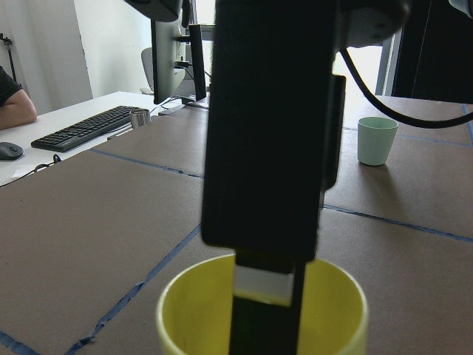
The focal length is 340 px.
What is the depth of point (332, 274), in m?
0.139
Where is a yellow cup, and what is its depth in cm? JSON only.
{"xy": [194, 305], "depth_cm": 13.6}
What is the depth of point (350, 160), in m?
0.715
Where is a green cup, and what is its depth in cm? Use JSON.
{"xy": [377, 131], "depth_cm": 65.1}
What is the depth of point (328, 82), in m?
0.101
